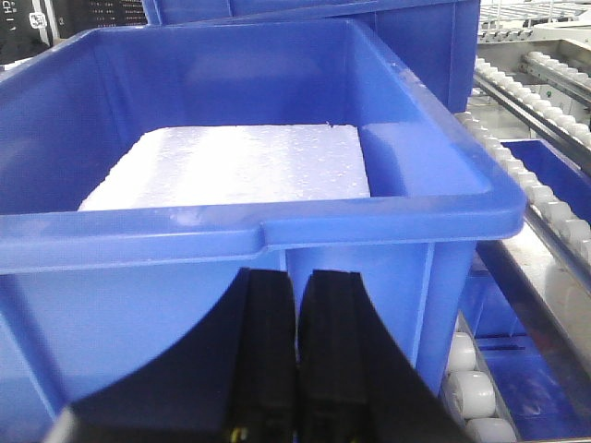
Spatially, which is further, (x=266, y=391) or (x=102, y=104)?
(x=102, y=104)

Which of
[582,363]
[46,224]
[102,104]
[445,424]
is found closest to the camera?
[445,424]

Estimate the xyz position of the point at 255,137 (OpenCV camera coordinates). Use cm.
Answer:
(-3.3, -7.0, 50.6)

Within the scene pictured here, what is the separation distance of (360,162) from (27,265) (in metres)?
0.307

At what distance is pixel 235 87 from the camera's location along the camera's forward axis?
24.39 inches

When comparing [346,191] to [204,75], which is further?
[204,75]

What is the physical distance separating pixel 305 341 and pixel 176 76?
58.0 cm

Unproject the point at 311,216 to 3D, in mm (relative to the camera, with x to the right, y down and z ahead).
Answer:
(12, 7, 196)

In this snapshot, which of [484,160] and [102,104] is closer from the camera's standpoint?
[484,160]

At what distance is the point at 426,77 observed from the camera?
0.634 meters

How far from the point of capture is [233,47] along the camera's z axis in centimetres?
59.9

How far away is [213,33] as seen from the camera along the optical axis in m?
0.593

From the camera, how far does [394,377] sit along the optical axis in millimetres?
77

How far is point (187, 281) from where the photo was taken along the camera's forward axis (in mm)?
220

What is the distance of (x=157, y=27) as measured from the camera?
0.594 meters

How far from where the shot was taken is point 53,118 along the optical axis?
447 mm

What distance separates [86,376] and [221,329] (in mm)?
210

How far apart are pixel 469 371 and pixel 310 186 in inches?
7.23

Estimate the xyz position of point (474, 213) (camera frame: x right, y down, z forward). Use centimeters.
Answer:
(8.1, 0.6, 19.6)

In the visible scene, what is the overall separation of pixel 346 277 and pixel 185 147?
411 mm

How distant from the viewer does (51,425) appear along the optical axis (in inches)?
10.54

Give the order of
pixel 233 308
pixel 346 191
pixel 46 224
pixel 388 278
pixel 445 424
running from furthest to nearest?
pixel 346 191 → pixel 388 278 → pixel 46 224 → pixel 233 308 → pixel 445 424

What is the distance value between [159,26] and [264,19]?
13.9 cm
